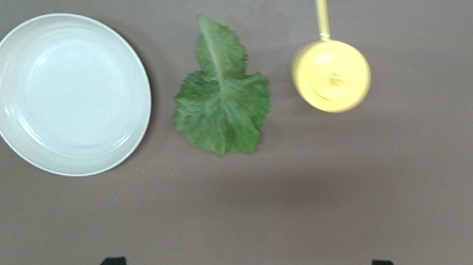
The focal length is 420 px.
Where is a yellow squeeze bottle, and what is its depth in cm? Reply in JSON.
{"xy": [332, 74], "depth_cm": 37.2}
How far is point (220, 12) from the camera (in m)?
0.504
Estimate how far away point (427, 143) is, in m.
0.535
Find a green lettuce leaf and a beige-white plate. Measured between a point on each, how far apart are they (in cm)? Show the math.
Green lettuce leaf: pixel (220, 91), depth ≈ 50.3 cm
Beige-white plate: pixel (67, 93), depth ≈ 51.3 cm
Gap in the image plane ≈ 19.3 cm
Depth gap = 51.3 − 50.3 = 1.0 cm
Total distance = √(gap in the image plane² + depth gap²) = √(19.3² + 1.0²) = 19.3 cm
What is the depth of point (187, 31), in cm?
50.8
